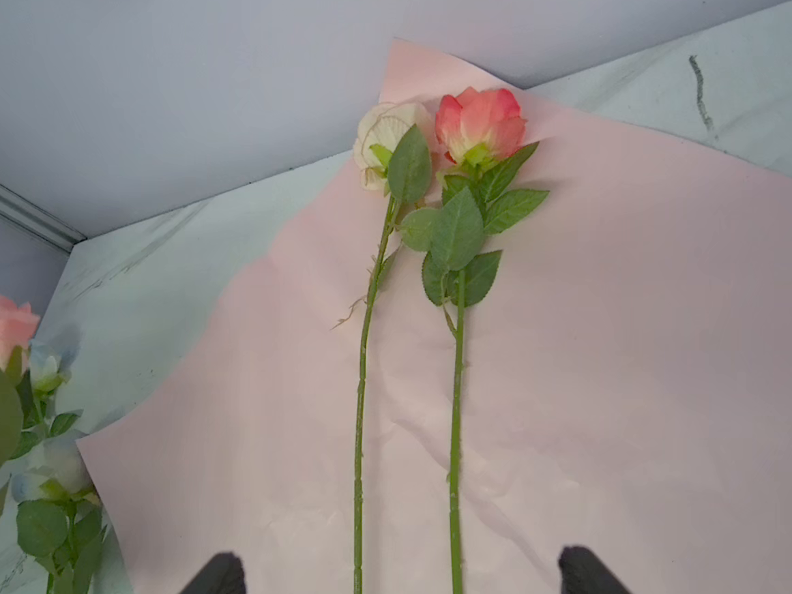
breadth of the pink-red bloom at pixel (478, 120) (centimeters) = 6.4
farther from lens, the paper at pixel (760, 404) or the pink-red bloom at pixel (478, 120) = pink-red bloom
